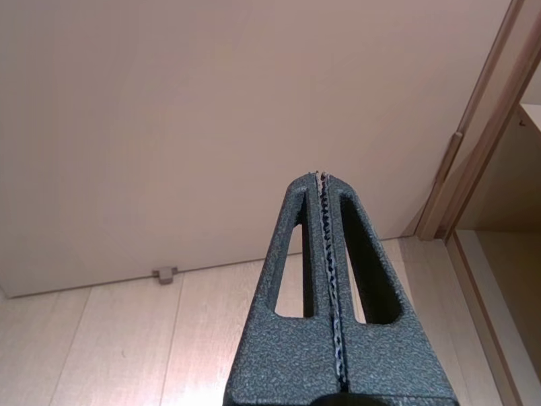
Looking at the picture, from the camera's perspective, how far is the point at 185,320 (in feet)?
2.742

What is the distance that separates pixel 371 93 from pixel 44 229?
610mm

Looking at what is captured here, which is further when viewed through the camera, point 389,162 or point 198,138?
point 389,162

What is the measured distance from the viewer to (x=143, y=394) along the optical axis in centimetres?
73.9

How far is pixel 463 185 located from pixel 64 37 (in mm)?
788

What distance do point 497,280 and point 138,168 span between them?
765 millimetres

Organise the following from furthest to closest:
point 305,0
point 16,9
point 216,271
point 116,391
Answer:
point 216,271
point 116,391
point 305,0
point 16,9

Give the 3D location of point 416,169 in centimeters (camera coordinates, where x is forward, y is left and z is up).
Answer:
(90.0, -30.8, 7.1)

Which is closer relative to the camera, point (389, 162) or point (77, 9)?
point (77, 9)

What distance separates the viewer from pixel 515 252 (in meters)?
0.950

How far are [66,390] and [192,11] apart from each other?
0.652m

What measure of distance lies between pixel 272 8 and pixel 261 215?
1.347 feet

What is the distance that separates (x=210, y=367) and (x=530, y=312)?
65.1cm

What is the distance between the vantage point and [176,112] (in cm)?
65.0

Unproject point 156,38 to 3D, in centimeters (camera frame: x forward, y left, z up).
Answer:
(56.3, 14.8, 21.4)

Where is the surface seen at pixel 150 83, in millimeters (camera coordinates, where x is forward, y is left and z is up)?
(605, 168, 168)

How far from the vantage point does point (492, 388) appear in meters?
0.831

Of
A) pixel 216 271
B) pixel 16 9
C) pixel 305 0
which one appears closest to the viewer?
pixel 16 9

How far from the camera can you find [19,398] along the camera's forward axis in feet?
2.391

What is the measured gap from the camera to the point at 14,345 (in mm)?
796

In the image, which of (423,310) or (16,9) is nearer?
(16,9)

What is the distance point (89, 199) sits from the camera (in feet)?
2.373

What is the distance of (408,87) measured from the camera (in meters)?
0.747
